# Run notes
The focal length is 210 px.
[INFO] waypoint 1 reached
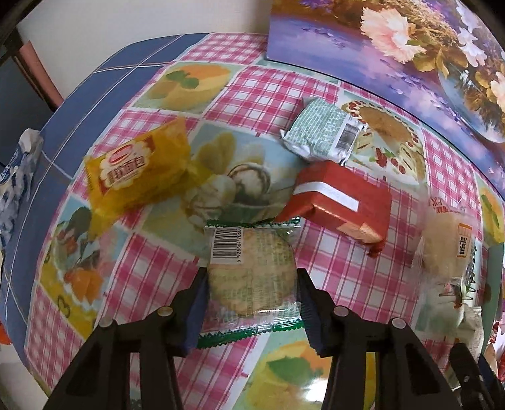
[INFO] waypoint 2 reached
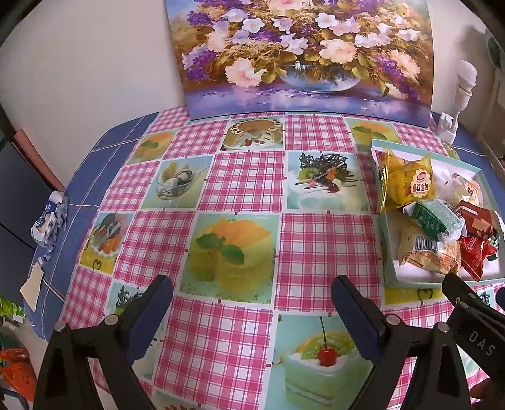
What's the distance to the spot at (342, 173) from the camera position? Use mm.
The depth of the spot at (342, 173) is 285 mm.

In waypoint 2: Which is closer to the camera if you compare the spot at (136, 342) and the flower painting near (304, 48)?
Weighing the spot at (136, 342) against the flower painting near (304, 48) for camera distance, the nearer is the spot at (136, 342).

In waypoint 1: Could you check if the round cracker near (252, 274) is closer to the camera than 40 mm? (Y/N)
N

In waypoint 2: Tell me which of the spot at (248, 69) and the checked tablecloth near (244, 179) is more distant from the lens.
Depth comparison of the spot at (248, 69) and the checked tablecloth near (244, 179): the farther is the spot at (248, 69).

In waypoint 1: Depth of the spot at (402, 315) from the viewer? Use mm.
The spot at (402, 315) has a depth from the camera of 111 mm.

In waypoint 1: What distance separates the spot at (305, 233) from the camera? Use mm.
The spot at (305, 233) sits 141 mm from the camera.

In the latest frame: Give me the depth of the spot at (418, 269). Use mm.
Looking through the camera, the spot at (418, 269) is about 179 mm away.

